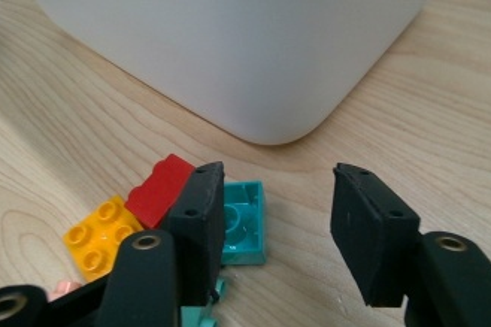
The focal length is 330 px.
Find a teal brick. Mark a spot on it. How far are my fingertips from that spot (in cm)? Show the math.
Where the fingertips would meet: at (278, 198), depth: about 11.2 cm
Teal brick: at (242, 223), depth: about 12.6 cm
Ahead = object depth - fingertip depth = 12.6 - 11.2 = 1.4 cm
Right of the fingertips: about -1.3 cm
Down from the fingertips: about 1.1 cm
Total distance = sqrt(ahead^2 + right^2 + down^2) = sqrt(1.4^2 + (-1.3)^2 + 1.1^2) = 2.2 cm
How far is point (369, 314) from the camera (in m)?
0.13
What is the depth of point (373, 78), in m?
0.19
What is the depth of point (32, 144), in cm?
20.8
